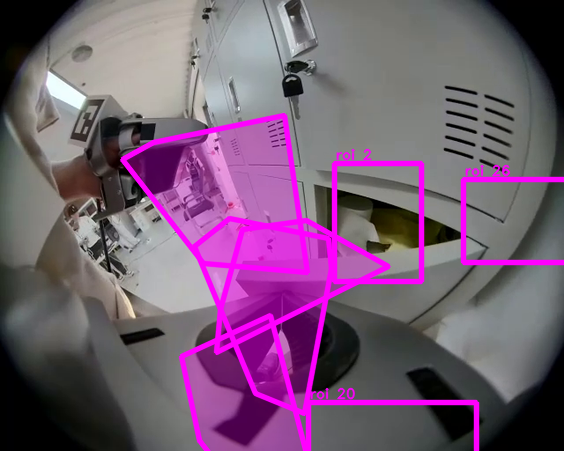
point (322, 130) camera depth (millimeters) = 152
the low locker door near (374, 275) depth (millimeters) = 86
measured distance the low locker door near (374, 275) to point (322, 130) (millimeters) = 178
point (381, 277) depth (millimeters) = 85
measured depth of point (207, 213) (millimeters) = 2780
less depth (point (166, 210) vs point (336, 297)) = point (336, 297)
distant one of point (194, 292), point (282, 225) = point (194, 292)
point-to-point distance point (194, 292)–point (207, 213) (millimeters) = 1981
